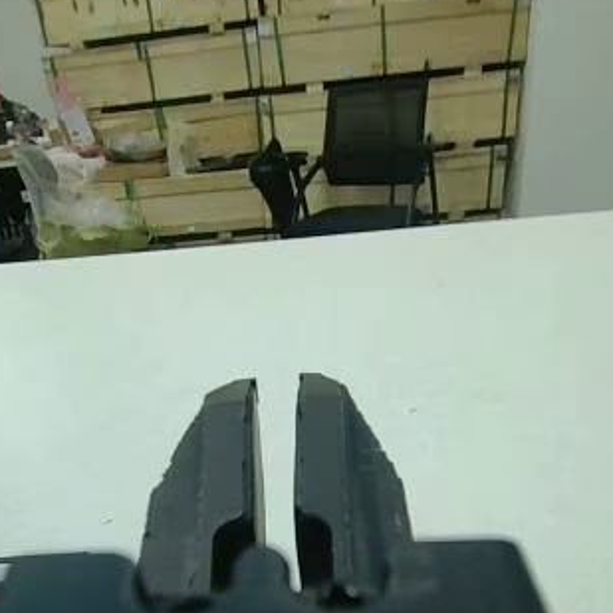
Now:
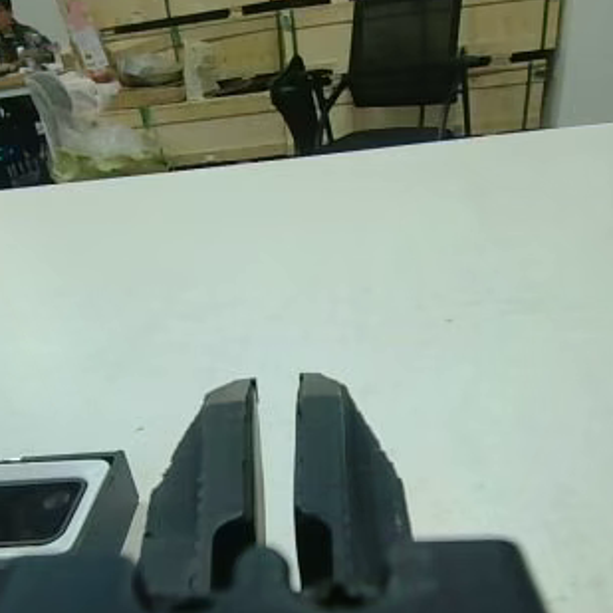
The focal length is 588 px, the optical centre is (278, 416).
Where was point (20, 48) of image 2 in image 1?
[9, 123]
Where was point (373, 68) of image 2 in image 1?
[346, 150]
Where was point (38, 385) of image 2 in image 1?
[9, 473]
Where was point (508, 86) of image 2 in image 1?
[473, 168]
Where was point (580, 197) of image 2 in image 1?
[537, 287]
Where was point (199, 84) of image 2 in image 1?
[182, 161]
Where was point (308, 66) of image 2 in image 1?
[285, 148]
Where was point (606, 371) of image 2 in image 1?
[563, 466]
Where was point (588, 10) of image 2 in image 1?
[544, 102]
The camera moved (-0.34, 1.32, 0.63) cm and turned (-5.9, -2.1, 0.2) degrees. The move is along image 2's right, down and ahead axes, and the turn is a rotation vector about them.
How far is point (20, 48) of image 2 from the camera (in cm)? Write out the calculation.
In image 1: (9, 123)
Lens distortion: small
With the camera's turn undone = (9, 123) rotated by (5.9, 2.1, -0.2) degrees = (19, 50)
Disparity in y = 50 - 48 = 2 px, too small to triangulate
Depth by eye ≈ 314.0 cm
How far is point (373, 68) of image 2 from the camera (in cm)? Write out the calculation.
In image 1: (346, 150)
Lens distortion: small
With the camera's turn undone = (346, 150) rotated by (5.9, 2.1, -0.2) degrees = (371, 71)
Disparity in y = 71 - 68 = 3 px, too small to triangulate
Depth by eye ≈ 223.6 cm
